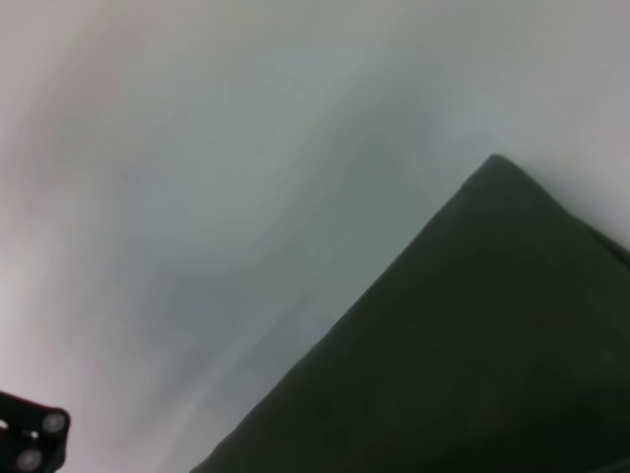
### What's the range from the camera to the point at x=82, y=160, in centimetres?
roughly 32.0 cm

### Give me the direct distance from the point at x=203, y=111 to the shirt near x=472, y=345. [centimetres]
roughly 17.6 cm

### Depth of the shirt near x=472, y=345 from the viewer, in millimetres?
roughly 231 mm

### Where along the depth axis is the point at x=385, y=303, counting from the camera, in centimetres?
roughly 24.6 cm

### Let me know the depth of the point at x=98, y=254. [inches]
roughly 12.1 in

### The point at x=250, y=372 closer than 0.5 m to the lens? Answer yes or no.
yes

